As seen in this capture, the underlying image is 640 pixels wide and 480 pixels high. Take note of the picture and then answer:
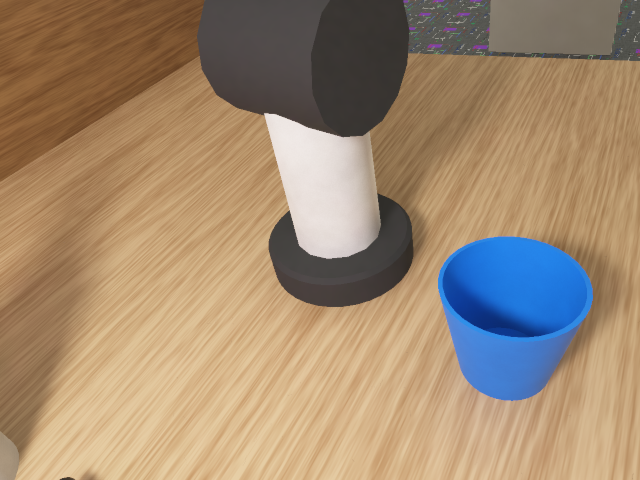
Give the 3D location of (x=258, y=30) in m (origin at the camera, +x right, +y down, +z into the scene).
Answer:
(-0.038, -0.129, 0.310)

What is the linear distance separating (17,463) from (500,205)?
0.464m

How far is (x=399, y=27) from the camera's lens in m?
0.335

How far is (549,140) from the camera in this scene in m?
0.567

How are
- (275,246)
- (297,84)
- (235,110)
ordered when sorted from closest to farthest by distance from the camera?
(297,84) → (275,246) → (235,110)

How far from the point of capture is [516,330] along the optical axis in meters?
0.378

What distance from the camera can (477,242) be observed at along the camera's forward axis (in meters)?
0.345

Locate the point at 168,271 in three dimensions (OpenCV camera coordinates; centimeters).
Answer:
(-15.3, 3.2, 50.8)

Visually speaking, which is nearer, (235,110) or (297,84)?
(297,84)

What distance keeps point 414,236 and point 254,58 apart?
240 millimetres

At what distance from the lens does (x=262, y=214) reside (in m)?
0.554

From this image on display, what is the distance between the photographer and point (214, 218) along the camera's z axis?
22.23 inches

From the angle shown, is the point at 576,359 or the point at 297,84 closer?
the point at 297,84

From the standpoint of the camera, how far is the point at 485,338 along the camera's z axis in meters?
0.289

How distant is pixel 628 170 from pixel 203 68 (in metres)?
0.422

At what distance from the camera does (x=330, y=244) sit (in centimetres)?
41.8

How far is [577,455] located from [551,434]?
18 millimetres

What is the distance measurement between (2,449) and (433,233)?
0.389m

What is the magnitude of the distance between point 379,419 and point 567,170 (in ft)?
1.112

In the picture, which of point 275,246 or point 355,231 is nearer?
point 355,231

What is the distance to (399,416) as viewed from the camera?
34.6 centimetres

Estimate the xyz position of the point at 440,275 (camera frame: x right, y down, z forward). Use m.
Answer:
(0.079, 0.023, 0.327)

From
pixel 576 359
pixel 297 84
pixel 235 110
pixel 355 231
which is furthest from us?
pixel 235 110
